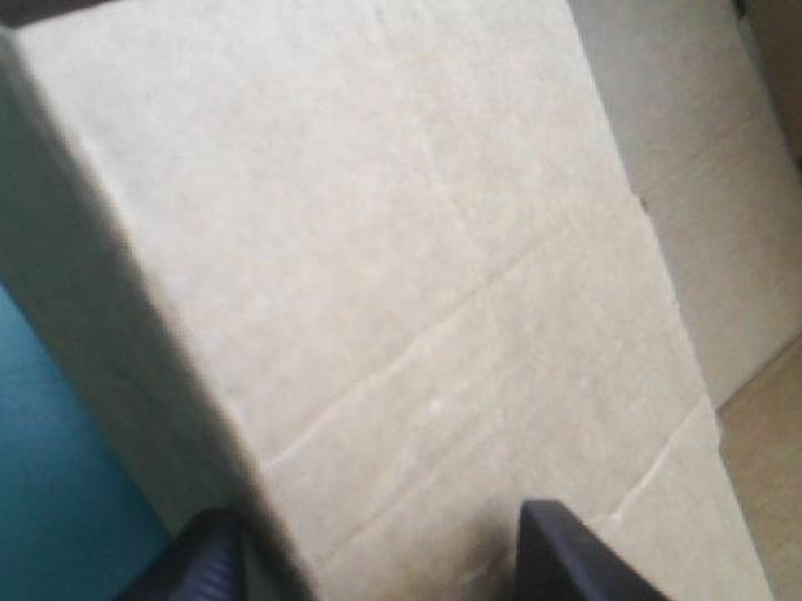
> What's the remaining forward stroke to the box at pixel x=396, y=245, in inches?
About 0.6 inches.
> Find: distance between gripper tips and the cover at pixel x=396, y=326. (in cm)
About 3.5 centimetres.
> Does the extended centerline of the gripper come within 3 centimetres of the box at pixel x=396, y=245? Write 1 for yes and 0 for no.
0
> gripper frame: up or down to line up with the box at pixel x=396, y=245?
Up.
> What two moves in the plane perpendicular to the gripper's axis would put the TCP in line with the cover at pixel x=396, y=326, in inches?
0.1 inches right / 1.3 inches up.
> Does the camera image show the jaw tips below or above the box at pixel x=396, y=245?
Below.
